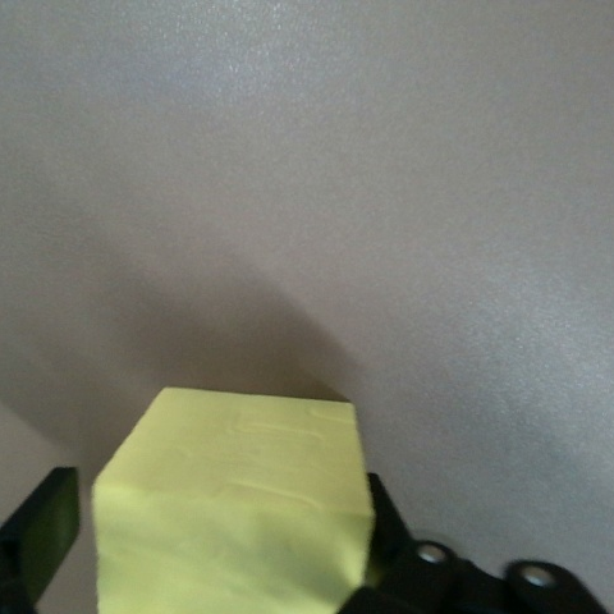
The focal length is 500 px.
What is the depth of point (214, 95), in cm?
14.6
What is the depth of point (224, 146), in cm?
14.9
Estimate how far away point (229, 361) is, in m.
0.166
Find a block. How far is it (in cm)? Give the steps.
Position in the image: (233, 508)
Edges: (94, 500), (370, 500)
Span in pixels = 370 − 94 = 276 px
Physical span ≈ 6.3 cm
Depth = focal length × physical span / span in pixels = 500 × 6.3 / 276 = 11.4 cm
